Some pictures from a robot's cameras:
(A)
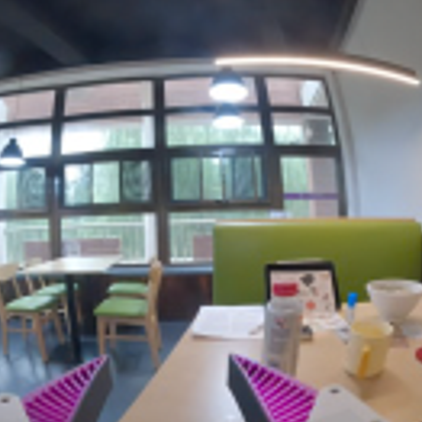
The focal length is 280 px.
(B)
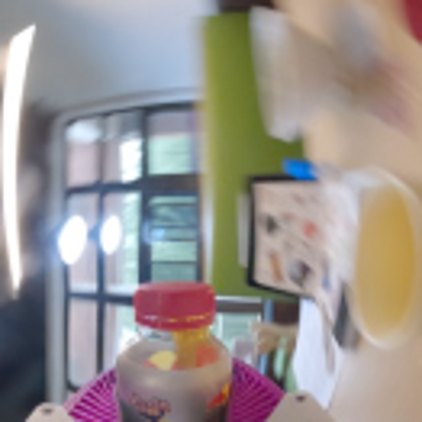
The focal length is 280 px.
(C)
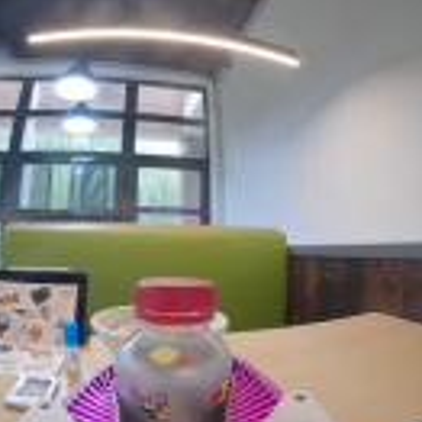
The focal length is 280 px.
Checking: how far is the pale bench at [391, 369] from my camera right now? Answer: approx. 0.34 m
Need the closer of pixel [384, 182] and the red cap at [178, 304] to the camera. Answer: the red cap at [178, 304]
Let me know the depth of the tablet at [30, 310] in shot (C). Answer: approx. 0.47 m
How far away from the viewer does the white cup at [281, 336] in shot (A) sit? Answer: approx. 0.37 m
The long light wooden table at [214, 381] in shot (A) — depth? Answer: approx. 0.42 m
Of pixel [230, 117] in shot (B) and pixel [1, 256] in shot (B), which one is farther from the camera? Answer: pixel [1, 256] in shot (B)
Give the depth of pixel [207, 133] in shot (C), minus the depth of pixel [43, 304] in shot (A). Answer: 1.56 m
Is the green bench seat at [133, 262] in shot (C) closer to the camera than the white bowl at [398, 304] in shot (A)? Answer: no
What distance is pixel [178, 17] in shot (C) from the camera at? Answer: approx. 2.40 m
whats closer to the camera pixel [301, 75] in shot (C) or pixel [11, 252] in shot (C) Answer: pixel [11, 252] in shot (C)
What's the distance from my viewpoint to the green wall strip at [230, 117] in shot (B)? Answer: approx. 1.18 m
